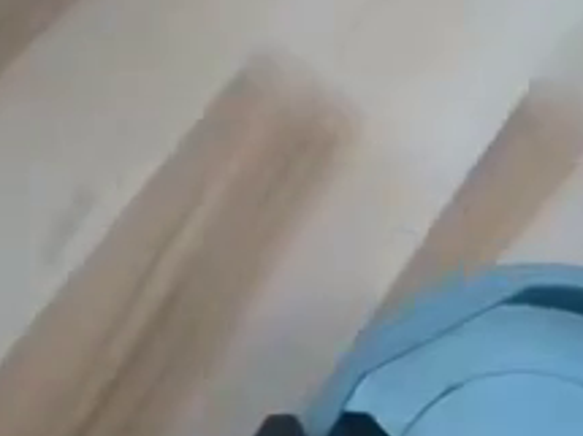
Prompt: Is the gap between the camera and the spot at <183, 109> smaller than 0.078 m? Write 1 for yes and 0 for no.
Response: 0

Prompt: depth of the spot at <36, 112>
Answer in metres. No need to be exact. Use a full sentence.
Response: The image puts the spot at <36, 112> at a depth of 0.11 m.

Prompt: How far back from the lens is the spot at <191, 318> in metres? No need to be exact. Use a full sentence.
Response: The camera sees the spot at <191, 318> at a depth of 0.10 m.

Prompt: What's the depth of the spot at <356, 421> in this frame in metres? No need to be exact. Use a full sentence.
Response: From the lens, the spot at <356, 421> is about 0.10 m away.

Prompt: camera to the spot at <269, 90> distance pls
Answer in metres. No need to be exact. Use a full sentence.
Response: The spot at <269, 90> sits 0.11 m from the camera.

Prompt: Give me the direct distance from the spot at <356, 421> to the spot at <36, 112>. Answer in metres. No need to be exact. Use a full sentence.
Response: Between the spot at <356, 421> and the spot at <36, 112>, the distance is 0.05 m.

Prompt: Say the depth of the spot at <6, 266>. Answer in metres. No need to be exact. Use a full sentence.
Response: Along the camera's viewing axis, the spot at <6, 266> is 0.10 m out.

Prompt: From the spot at <183, 109>, how far is the spot at <191, 318> in metres? No need to be exact. Use a full sentence.
Response: The distance of the spot at <183, 109> from the spot at <191, 318> is about 0.03 m.

